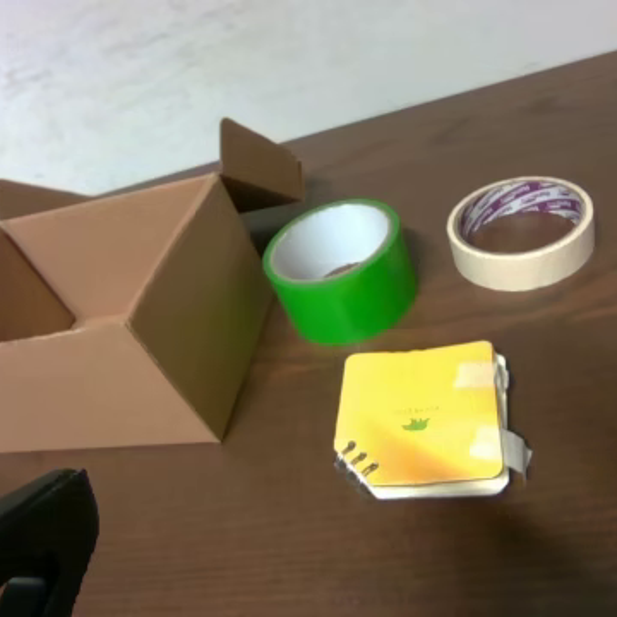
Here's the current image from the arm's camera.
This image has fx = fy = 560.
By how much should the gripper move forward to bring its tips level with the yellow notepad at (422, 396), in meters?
0.164 meters.
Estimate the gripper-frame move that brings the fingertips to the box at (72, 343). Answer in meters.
Left 0.136 meters / down 0.055 meters / forward 0.161 meters.
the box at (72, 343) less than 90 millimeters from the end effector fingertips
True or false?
False.
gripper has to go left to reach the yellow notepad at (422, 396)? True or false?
False.
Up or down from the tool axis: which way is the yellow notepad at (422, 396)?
Down.
